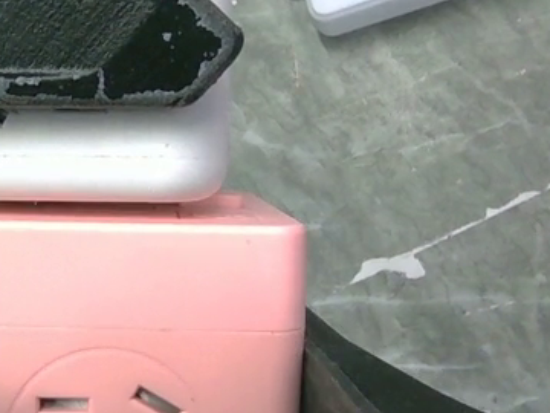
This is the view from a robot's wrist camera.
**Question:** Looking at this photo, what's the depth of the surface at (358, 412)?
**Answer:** 8.2 centimeters.

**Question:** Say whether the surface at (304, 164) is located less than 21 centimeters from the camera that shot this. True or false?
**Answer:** False.

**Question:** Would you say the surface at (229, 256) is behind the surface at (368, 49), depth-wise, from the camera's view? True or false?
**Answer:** False.

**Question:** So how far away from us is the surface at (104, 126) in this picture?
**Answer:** 9.1 centimeters.

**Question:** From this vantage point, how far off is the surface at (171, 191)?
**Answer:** 9.4 centimeters.

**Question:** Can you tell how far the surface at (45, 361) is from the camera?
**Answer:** 9.1 centimeters.

